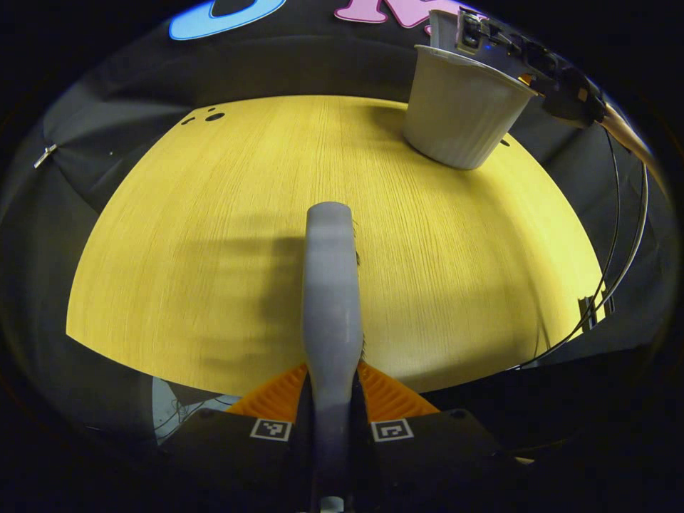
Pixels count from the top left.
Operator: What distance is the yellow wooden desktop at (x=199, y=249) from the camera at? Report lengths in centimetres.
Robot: 24.8 centimetres
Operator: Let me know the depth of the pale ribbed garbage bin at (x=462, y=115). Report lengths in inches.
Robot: 9.8 inches
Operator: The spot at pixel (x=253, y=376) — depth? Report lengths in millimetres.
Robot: 185 millimetres
